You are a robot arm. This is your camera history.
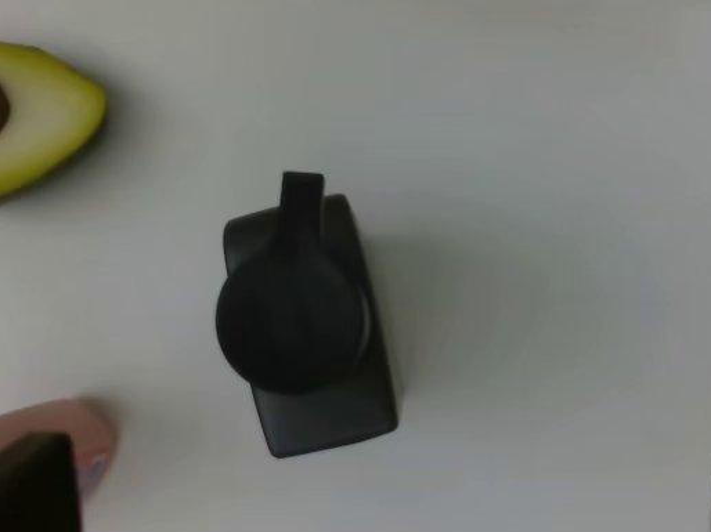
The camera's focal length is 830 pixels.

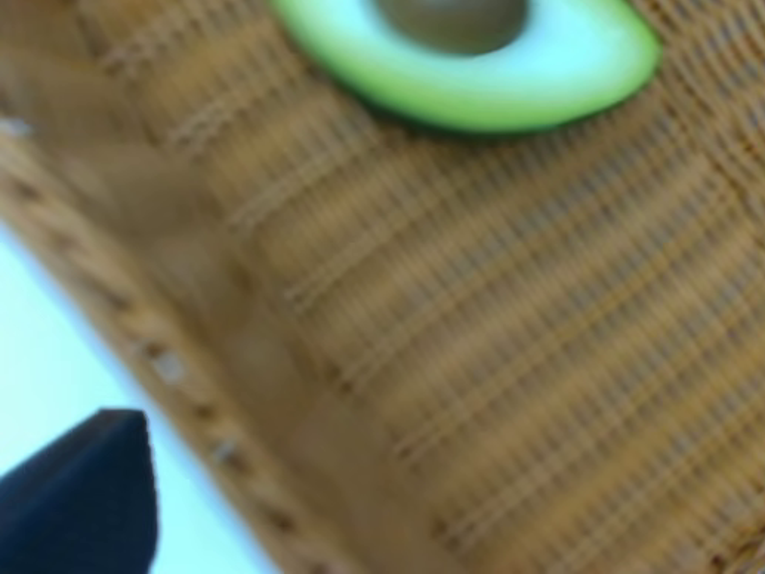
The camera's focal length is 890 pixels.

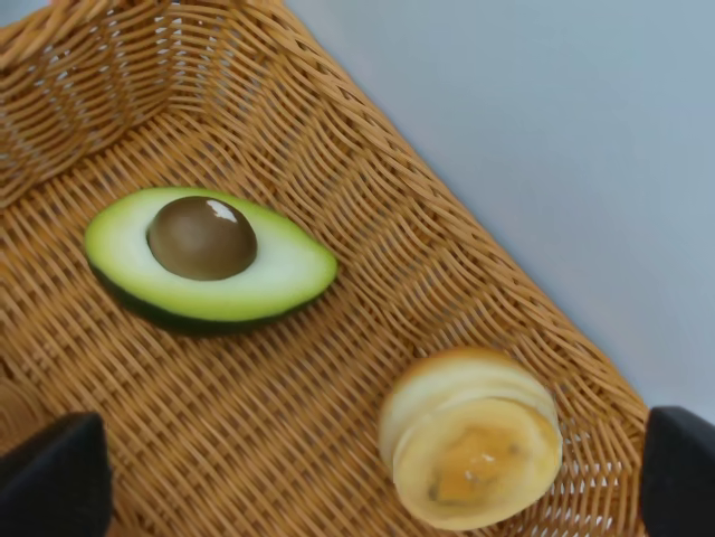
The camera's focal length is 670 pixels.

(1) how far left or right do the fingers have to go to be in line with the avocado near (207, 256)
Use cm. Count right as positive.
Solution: -5.6
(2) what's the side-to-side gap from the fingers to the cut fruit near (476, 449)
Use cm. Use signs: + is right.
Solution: +3.7
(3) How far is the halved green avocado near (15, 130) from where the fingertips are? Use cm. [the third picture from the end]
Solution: 22.2
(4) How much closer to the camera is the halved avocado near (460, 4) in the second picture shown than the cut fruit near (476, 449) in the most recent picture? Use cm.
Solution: 3.9
